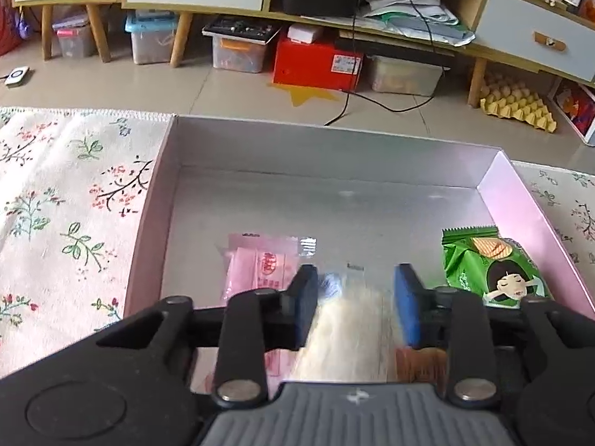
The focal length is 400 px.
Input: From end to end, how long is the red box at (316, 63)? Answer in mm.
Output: roughly 231 mm
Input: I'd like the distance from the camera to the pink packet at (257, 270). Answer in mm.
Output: roughly 193 mm
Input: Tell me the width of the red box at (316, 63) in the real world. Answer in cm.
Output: roughly 12.5 cm
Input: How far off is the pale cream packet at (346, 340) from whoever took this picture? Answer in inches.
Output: roughly 6.5 in
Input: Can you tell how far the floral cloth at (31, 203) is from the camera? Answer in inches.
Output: roughly 8.1 in
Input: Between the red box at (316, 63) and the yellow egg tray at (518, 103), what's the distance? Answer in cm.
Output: roughly 67.5 cm
